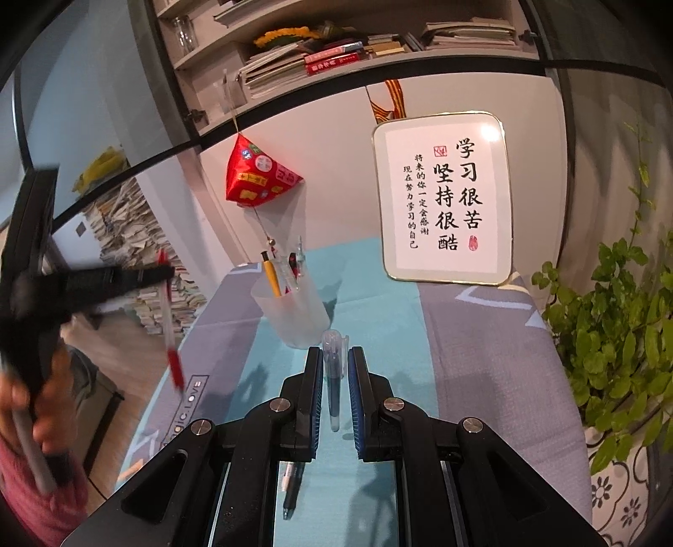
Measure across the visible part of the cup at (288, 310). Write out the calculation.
Real span ≈ 7.0 cm
Endpoints: (270, 323), (317, 293)
Span in the image = √((317 - 270)² + (323 - 293)²) = 56 px
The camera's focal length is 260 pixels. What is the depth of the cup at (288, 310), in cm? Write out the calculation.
Distance = focal length × real span / span in the image = 260 × 7.0 / 56 = 32.5 cm
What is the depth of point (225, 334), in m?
0.410
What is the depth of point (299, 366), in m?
0.317
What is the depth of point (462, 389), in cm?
22.5
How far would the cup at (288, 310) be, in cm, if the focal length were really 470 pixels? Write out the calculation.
Distance = focal length × real span / span in the image = 470 × 7.0 / 56 = 58.8 cm
